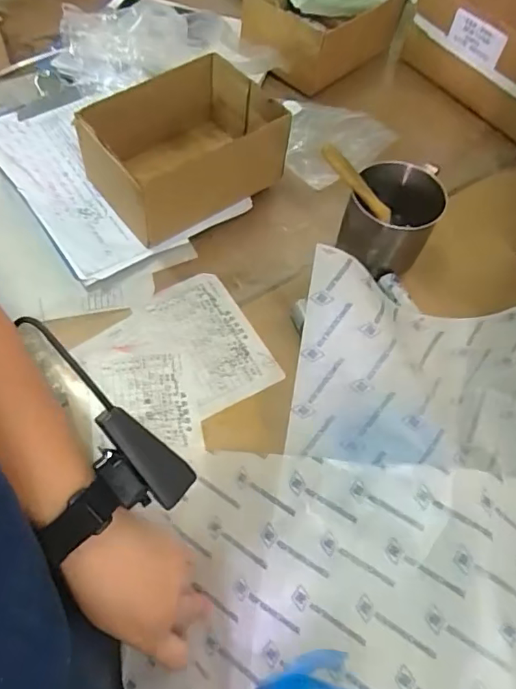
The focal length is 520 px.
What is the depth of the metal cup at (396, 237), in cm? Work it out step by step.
Edge pixels: (433, 167), (370, 273)
Real size: about 12.9 cm
Size in the image = sqrt((433 - 370)^2 + (273 - 167)^2) = 123 px
Depth = focal length * real size / size in the image = 520 * 12.9 / 123 = 54.5 cm
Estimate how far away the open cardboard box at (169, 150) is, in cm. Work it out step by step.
Edge pixels: (98, 192), (279, 102)
Real size: about 23.3 cm
Size in the image = sqrt((279 - 98)^2 + (192 - 102)^2) = 202 px
Depth = focal length * real size / size in the image = 520 * 23.3 / 202 = 60.0 cm
